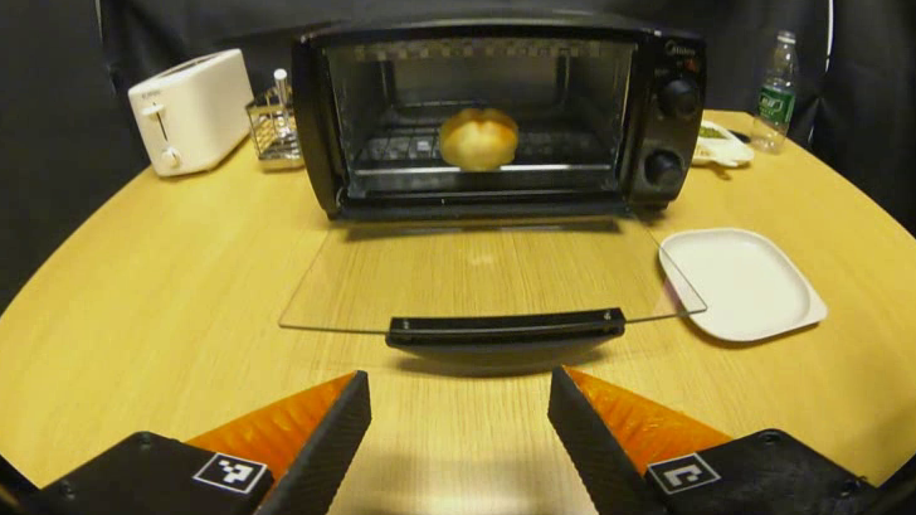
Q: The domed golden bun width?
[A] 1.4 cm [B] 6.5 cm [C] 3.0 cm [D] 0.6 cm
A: [B]
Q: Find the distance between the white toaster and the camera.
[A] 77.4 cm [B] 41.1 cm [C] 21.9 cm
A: [B]
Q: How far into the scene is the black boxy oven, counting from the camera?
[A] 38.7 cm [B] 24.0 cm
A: [A]
